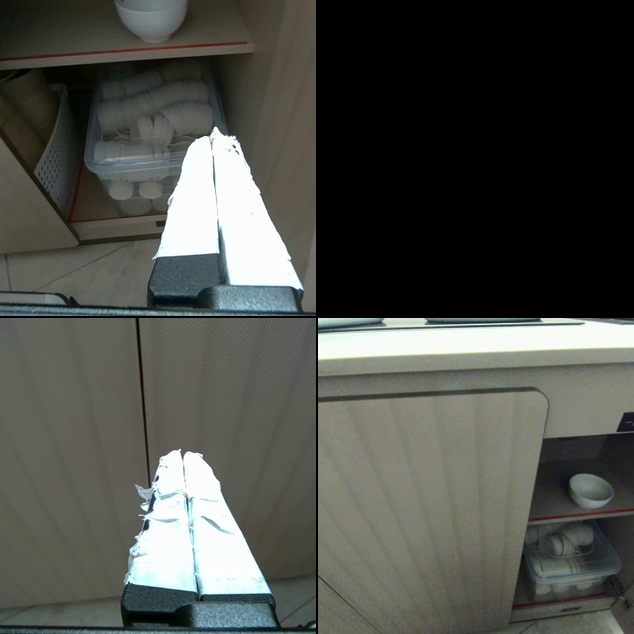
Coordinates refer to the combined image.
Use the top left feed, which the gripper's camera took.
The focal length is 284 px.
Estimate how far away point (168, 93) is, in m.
0.72
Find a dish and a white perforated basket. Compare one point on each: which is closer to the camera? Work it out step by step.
Dish: at (151, 18), depth ≈ 42.6 cm
White perforated basket: at (55, 163), depth ≈ 67.7 cm
Comparison: 42.6 < 67.7
Closer to the camera: dish
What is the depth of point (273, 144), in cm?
42.3
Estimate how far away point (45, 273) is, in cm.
73.3
